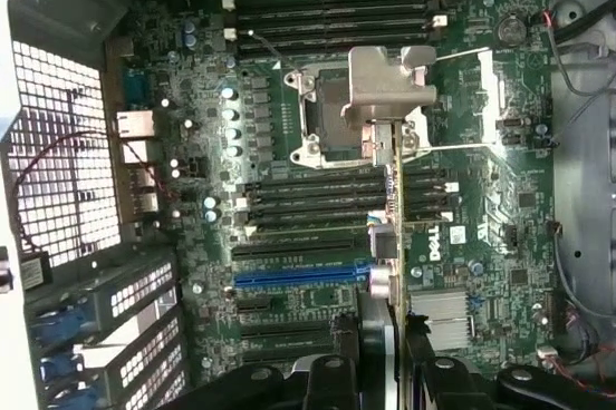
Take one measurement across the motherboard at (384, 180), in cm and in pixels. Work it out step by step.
Actual span ≈ 30.0 cm
Edges: (137, 190), (551, 174)
Span in the image = sqrt((551 - 137)^2 + (190 - 174)^2) = 414 px
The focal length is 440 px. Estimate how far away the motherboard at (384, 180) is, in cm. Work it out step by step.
Depth = focal length * actual span / span in the image = 440 * 30.0 / 414 = 31.9 cm
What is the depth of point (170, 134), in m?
0.317
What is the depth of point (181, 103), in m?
0.316
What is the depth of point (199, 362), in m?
0.336
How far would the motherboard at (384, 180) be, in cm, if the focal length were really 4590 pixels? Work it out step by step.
Depth = focal length * actual span / span in the image = 4590 * 30.0 / 414 = 332.6 cm
